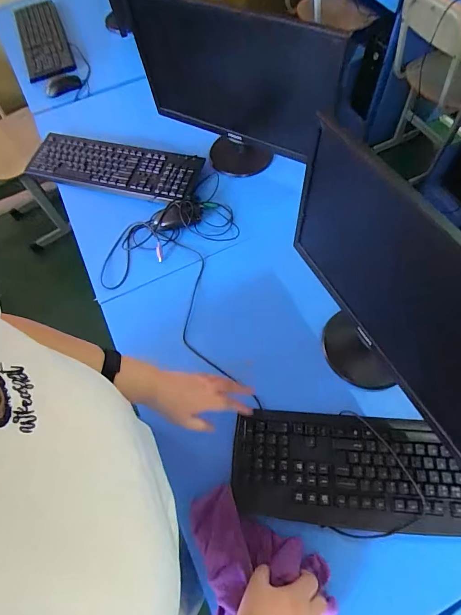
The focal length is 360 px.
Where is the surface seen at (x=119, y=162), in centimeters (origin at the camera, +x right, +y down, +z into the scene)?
(-28.1, -36.6, 91.8)

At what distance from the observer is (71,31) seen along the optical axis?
1.265 meters

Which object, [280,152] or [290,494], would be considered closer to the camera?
[290,494]

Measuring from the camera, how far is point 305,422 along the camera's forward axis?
60.1cm

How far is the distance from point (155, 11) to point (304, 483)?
0.911 m

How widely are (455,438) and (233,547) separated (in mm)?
343

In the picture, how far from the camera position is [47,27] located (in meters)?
1.272

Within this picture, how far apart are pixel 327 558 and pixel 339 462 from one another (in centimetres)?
13.6

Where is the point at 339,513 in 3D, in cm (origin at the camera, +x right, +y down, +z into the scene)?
(16.3, 30.8, 54.1)

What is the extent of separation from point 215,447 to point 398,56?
167.1cm

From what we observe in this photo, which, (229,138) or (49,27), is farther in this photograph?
(49,27)

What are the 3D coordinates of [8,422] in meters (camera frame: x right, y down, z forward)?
(-0.134, 0.070, 0.220)

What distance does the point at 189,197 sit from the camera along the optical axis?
838 millimetres

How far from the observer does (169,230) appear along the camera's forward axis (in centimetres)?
82.6

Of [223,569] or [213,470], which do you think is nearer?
[223,569]

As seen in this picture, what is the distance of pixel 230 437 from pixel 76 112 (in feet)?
3.384

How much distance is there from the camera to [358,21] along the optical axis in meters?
1.664

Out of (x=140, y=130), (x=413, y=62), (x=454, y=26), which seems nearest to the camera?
(x=140, y=130)

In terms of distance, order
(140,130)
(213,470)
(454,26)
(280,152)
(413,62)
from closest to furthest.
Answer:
(213,470)
(280,152)
(140,130)
(454,26)
(413,62)

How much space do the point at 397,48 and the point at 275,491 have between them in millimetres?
1654

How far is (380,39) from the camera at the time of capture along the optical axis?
1725 mm

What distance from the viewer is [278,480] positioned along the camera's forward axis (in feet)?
1.853

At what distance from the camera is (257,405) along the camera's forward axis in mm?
650
